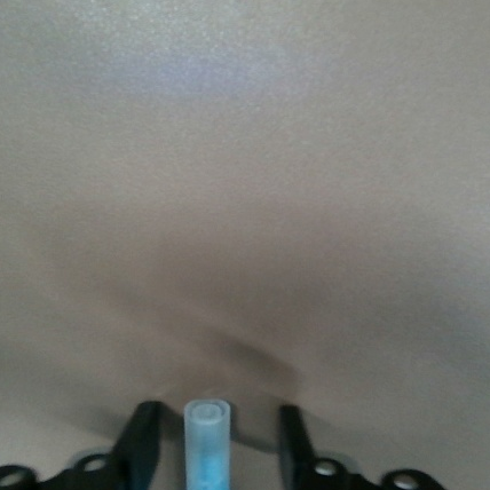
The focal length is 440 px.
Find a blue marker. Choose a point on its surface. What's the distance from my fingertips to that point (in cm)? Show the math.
Where the fingertips would meet: at (220, 431), depth ≈ 16.4 cm
Blue marker: at (205, 416), depth ≈ 14.7 cm
Forward = object depth - fingertip depth = 14.7 - 16.4 = -1.7 cm
Right of the fingertips ≈ -0.4 cm
Down from the fingertips ≈ -1.1 cm
Distance = √(forward² + right² + down²) = √((-1.7)² + (-0.4)² + (-1.1)²) = 2.1 cm
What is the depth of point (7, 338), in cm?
15.1
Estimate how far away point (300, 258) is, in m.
0.139
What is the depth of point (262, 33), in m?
0.123
